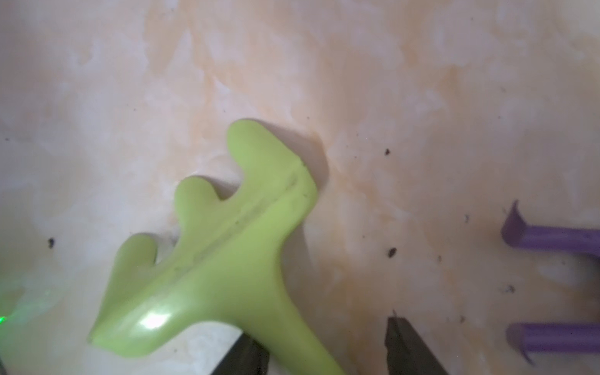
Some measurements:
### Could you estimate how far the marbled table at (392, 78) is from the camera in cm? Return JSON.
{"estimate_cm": 10.0}

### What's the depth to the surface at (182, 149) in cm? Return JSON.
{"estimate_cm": 10.5}

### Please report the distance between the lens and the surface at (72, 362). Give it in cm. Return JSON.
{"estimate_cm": 10.8}

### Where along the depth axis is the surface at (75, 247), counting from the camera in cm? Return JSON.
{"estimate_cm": 10.8}

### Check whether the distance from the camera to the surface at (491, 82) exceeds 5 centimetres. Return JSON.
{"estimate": true}

